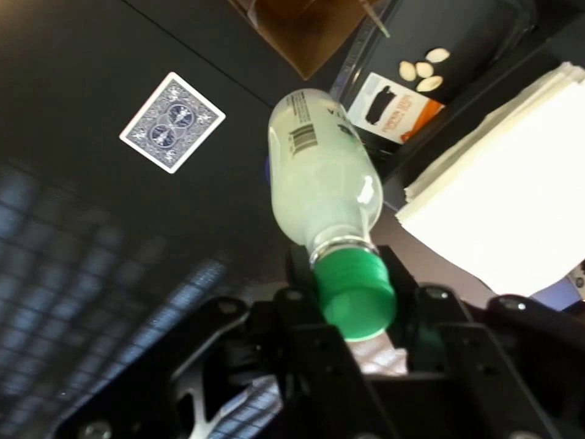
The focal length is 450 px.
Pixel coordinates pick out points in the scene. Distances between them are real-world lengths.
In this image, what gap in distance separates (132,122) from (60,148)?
0.079m

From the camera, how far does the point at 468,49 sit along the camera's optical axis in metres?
0.398

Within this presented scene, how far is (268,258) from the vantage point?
21.04 inches

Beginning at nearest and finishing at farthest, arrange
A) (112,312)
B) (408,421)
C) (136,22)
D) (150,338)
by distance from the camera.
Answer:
(408,421), (136,22), (112,312), (150,338)

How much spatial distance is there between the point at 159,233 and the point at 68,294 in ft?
0.529

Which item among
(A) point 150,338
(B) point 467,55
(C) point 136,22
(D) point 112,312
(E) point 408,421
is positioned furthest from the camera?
(A) point 150,338

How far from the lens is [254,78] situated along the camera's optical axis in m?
0.398

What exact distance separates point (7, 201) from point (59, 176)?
0.070 m

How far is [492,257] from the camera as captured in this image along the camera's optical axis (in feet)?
1.407

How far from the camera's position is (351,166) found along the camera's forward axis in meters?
0.196

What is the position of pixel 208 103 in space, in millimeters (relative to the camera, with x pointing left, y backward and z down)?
(77, -408, -106)

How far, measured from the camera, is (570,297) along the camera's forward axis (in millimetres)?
614

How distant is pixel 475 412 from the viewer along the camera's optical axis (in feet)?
0.264

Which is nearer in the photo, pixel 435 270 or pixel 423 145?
pixel 423 145

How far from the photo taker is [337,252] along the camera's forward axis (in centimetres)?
15.4

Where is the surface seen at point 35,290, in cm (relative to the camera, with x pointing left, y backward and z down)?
(32.1, -53.8, 8.9)

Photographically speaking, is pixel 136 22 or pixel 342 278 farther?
pixel 136 22

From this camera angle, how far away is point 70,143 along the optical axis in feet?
1.378

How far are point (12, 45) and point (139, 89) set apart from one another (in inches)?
4.17

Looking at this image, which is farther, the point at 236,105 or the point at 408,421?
the point at 236,105

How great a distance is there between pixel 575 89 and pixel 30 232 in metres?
0.526

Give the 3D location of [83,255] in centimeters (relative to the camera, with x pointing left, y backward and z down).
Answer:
(24.5, -51.0, 4.2)

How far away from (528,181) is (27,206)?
48.0cm
